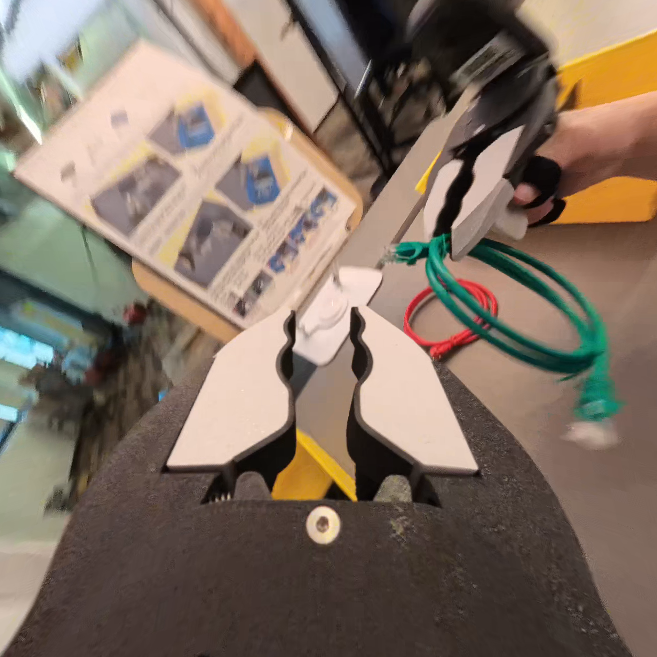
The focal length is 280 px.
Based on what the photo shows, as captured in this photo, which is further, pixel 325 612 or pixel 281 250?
pixel 281 250

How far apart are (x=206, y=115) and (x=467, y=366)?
1.709 feet

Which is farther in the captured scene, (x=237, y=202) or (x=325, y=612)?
(x=237, y=202)

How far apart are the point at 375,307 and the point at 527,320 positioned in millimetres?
247

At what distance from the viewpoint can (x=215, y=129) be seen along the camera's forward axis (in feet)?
1.38

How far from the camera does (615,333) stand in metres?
0.29

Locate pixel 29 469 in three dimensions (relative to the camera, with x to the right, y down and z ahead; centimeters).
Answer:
(-344.8, 161.6, 319.5)

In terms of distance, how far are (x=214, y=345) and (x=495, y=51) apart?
2.92 meters

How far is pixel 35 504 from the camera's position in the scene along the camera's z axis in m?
2.86

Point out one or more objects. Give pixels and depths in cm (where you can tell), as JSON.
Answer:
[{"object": "white stand", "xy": [336, 320], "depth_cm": 57.7}, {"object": "red cord", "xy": [452, 343]}, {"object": "green cord", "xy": [556, 359]}, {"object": "instruction board", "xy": [195, 190], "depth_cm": 40.9}]

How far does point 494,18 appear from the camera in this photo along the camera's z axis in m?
0.18

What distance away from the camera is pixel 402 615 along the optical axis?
0.04 meters

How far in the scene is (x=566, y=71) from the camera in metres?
0.40

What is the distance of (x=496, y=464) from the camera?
0.06 meters

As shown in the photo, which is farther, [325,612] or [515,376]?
[515,376]

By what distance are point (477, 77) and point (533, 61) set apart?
0.117 ft

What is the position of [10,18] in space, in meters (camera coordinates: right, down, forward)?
(-2.404, -2.341, 2.096)

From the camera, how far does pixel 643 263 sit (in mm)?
308
